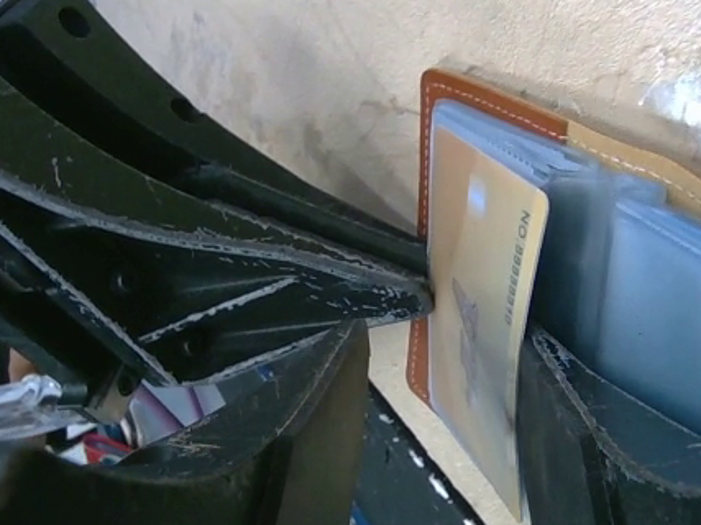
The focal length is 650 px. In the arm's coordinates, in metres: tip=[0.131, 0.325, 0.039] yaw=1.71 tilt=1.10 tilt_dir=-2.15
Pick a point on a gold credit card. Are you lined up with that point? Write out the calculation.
Gold credit card: at (488, 215)
Spot straight below the gripper: (476, 325)
Gap right in the image ≈ 0.004 m
Gap up in the image ≈ 0.028 m
Image right, in the arm's axes = (cos(yaw), sin(yaw)) = (cos(1.71), sin(1.71)) = (-0.139, 0.990)
Image up, in the arm's axes = (-sin(yaw), cos(yaw)) = (-0.990, -0.139)
Move = gap right × image right + gap up × image up = 0.004 × (-0.139, 0.990) + 0.028 × (-0.990, -0.139) = (-0.028, 0.000) m
Goal = tip + move = (0.131, 0.325) + (-0.028, 0.000) = (0.103, 0.325) m
Length of the move = √((-0.028)² + 0.000²) = 0.028 m
Lined up (within 0.02 m)? 0.028 ≥ 0.02, so no
